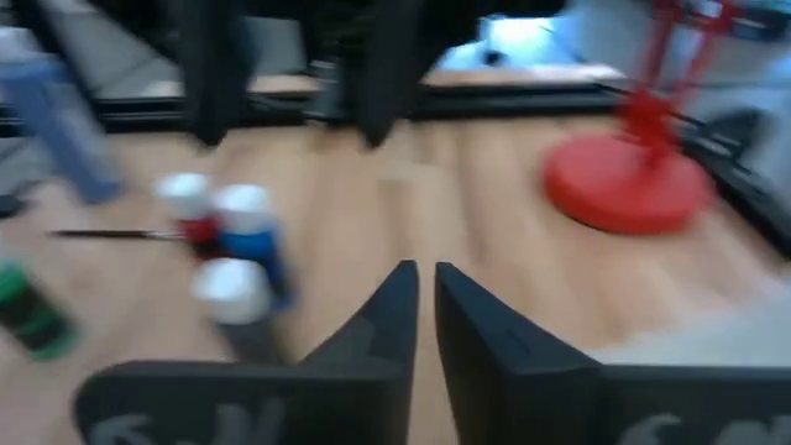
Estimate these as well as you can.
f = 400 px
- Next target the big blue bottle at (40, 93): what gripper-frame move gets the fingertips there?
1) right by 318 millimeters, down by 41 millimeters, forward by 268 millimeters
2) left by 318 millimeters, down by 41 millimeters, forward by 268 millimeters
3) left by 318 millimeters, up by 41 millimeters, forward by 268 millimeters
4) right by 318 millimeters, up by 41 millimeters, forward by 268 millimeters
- 3)
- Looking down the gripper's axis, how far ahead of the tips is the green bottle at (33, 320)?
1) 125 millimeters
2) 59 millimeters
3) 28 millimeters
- 1)
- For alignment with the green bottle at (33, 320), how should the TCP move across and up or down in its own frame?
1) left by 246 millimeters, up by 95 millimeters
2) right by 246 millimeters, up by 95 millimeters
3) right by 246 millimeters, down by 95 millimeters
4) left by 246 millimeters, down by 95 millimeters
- 4)
